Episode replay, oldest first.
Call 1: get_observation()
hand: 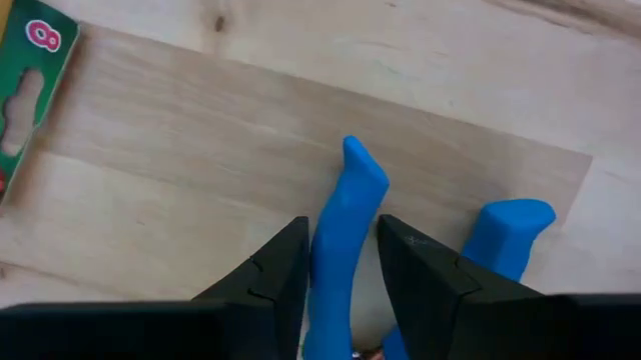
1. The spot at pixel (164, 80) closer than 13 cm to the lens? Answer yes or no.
yes
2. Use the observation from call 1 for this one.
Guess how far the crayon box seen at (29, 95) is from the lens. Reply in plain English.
The crayon box seen at (29, 95) sits 10.2 cm from the camera.
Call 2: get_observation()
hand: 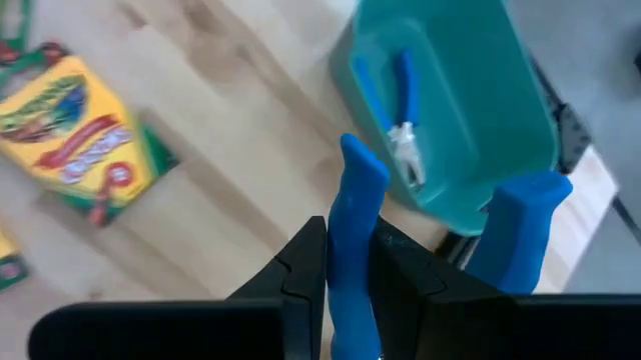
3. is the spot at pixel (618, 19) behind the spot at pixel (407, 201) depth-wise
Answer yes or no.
yes
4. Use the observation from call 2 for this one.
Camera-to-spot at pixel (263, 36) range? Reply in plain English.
The camera is separated from the spot at pixel (263, 36) by 27.7 cm.
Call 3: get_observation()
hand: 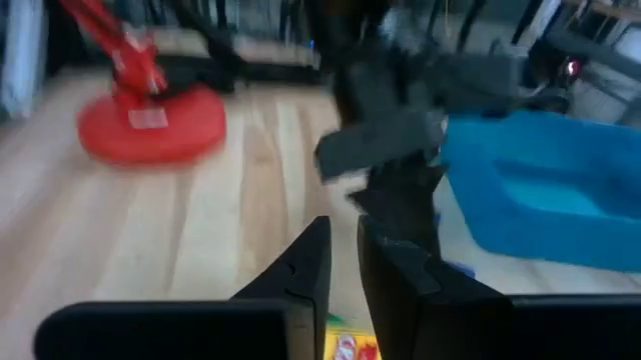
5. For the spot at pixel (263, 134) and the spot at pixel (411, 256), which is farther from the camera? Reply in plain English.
Checking the spot at pixel (263, 134) against the spot at pixel (411, 256), the farther from the camera turns out to be the spot at pixel (263, 134).
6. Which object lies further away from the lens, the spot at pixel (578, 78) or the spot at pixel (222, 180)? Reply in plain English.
In this photo, of the spot at pixel (578, 78) and the spot at pixel (222, 180), the more distant one is the spot at pixel (578, 78).
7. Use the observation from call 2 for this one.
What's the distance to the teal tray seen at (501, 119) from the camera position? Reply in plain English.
The camera depth at the teal tray seen at (501, 119) is 32.4 cm.
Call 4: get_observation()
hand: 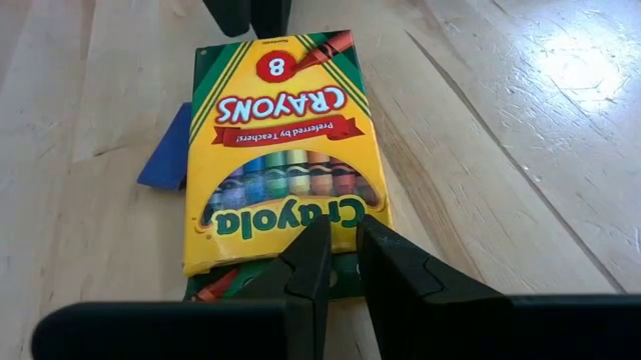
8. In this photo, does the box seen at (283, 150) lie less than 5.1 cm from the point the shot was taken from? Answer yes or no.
no
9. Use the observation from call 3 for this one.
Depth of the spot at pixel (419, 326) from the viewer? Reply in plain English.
The distance from the camera to the spot at pixel (419, 326) is 6.2 cm.
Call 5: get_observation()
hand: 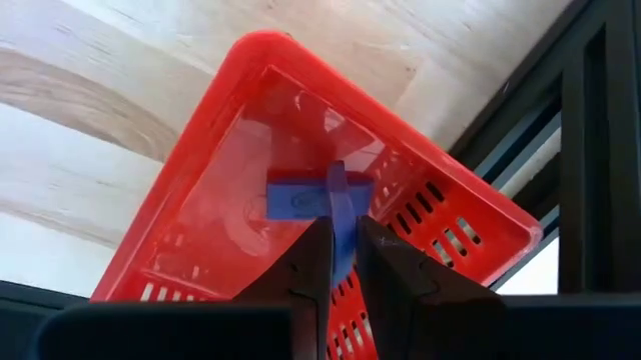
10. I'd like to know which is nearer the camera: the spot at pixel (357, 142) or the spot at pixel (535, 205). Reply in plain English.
In this photo, of the spot at pixel (357, 142) and the spot at pixel (535, 205), the one closer to the camera is the spot at pixel (357, 142).
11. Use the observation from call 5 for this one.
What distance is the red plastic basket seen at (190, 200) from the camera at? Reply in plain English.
The camera is separated from the red plastic basket seen at (190, 200) by 13.9 cm.
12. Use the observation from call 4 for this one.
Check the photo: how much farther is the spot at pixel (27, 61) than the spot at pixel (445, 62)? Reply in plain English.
The depth of the spot at pixel (27, 61) exceeds that of the spot at pixel (445, 62) by 2.1 cm.
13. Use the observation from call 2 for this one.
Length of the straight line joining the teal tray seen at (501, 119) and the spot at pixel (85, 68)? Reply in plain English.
The actual distance between the teal tray seen at (501, 119) and the spot at pixel (85, 68) is close to 35.9 cm.
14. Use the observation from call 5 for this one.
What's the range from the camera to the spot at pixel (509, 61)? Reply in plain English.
The distance from the camera to the spot at pixel (509, 61) is 12.6 cm.
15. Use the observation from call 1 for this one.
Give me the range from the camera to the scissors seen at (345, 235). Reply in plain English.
The scissors seen at (345, 235) have a depth from the camera of 10.1 cm.
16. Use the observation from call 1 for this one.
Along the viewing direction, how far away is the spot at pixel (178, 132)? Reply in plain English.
Looking through the camera, the spot at pixel (178, 132) is about 10.3 cm away.
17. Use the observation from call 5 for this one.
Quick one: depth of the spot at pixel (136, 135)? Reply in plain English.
Along the camera's viewing axis, the spot at pixel (136, 135) is 12.5 cm out.
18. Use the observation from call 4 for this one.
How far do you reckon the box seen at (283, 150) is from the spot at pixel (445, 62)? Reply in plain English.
The distance of the box seen at (283, 150) from the spot at pixel (445, 62) is about 8.0 cm.
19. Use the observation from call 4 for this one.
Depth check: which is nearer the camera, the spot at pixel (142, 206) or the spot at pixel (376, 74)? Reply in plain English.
Between the spot at pixel (142, 206) and the spot at pixel (376, 74), the one closer to the camera is the spot at pixel (142, 206).
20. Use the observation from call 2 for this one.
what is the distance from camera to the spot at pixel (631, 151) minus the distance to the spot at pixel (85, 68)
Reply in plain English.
The difference in camera distance, the spot at pixel (631, 151) minus the spot at pixel (85, 68), is 159.2 cm.
